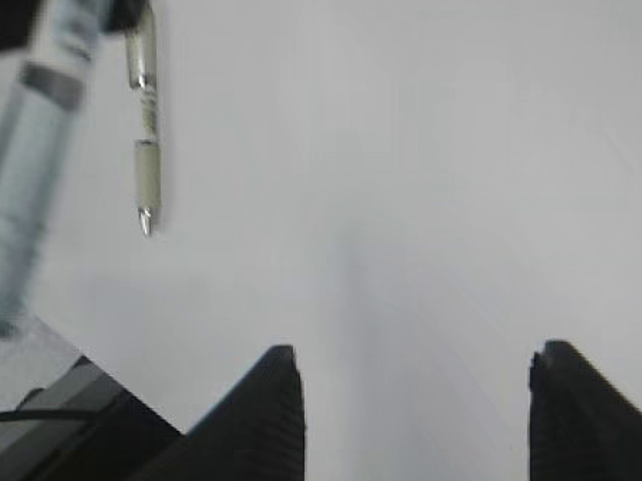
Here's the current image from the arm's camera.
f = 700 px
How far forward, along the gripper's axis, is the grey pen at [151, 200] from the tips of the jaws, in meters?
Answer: ~0.277 meters.
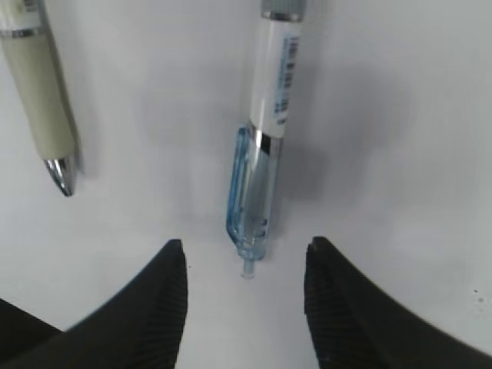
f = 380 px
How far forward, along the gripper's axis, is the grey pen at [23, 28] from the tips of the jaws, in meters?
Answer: ~0.015 meters.
